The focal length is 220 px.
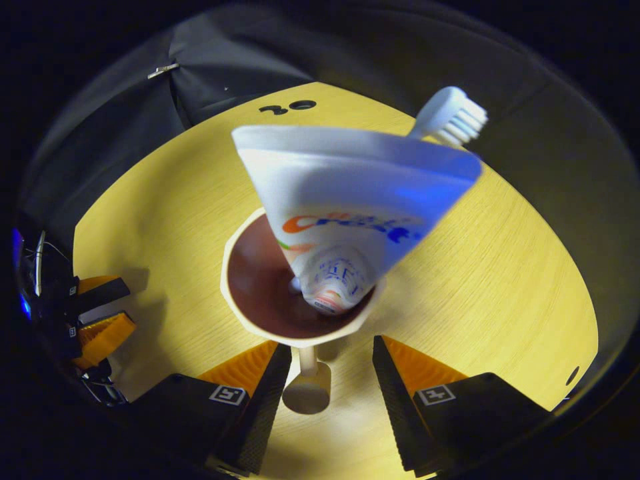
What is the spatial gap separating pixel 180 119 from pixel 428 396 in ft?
3.223

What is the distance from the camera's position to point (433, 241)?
0.196 meters

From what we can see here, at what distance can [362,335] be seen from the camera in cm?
16.4

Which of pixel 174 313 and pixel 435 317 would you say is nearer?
pixel 435 317

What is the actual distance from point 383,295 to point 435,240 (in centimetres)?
8.5

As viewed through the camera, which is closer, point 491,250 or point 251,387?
point 251,387

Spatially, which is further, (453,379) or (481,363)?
(481,363)

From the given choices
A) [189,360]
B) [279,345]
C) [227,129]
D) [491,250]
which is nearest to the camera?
[279,345]

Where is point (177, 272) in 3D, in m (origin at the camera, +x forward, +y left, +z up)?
(0.209, 0.167, -0.041)

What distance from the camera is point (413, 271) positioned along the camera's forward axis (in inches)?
7.30

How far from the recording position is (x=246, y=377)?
0.243 feet

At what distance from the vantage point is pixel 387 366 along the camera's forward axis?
0.087 metres

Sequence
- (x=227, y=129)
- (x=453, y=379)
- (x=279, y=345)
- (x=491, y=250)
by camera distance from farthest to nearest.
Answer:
(x=227, y=129), (x=491, y=250), (x=279, y=345), (x=453, y=379)

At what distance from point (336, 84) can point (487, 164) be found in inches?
15.88

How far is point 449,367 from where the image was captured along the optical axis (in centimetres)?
7.1

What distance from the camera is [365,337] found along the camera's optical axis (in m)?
0.163

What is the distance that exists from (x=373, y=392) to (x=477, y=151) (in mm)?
393

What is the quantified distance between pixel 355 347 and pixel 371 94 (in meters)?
0.494

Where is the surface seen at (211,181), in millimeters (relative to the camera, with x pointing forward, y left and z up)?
(272, 157, 96)

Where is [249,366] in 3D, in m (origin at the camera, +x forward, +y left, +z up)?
(0.085, 0.036, -0.070)

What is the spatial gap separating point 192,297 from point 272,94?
0.539m

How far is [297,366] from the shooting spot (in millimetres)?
155

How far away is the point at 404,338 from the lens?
15.9 centimetres
